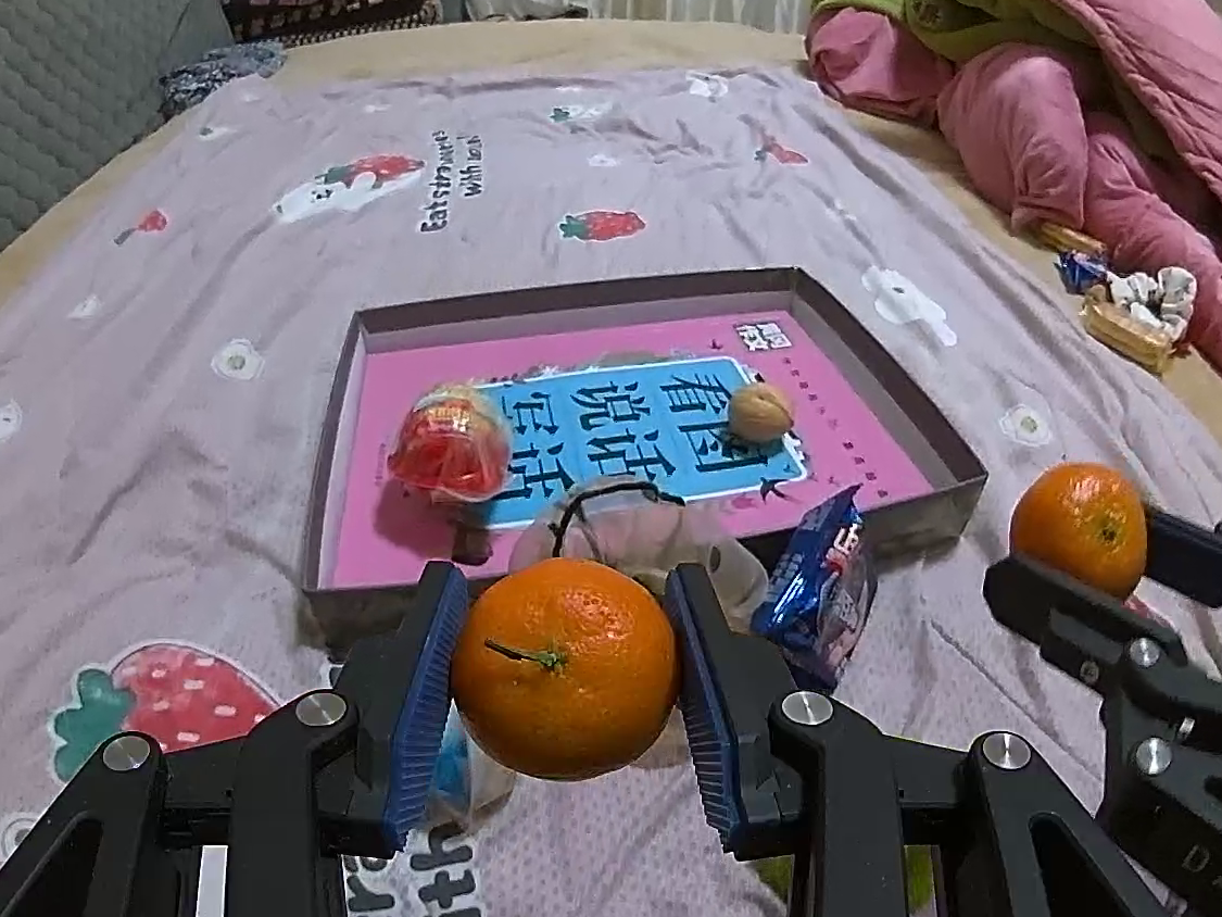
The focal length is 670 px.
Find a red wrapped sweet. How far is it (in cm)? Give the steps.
Location: (444, 448)
Edges: (403, 421), (509, 466)
Size in the image = sqrt((509 - 403)^2 + (466 - 421)^2) = 115 px
Actual size: about 5.0 cm
Depth = focal length * actual size / size in the image = 670 * 5.0 / 115 = 29.1 cm
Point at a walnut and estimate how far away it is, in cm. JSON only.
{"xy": [763, 410], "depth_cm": 32.4}
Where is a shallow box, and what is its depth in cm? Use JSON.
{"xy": [872, 384], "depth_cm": 36.3}
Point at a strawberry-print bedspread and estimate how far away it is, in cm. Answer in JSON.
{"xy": [149, 315], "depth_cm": 44.6}
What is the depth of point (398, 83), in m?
0.940
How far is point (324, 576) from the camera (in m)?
0.260
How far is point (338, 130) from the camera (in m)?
0.766
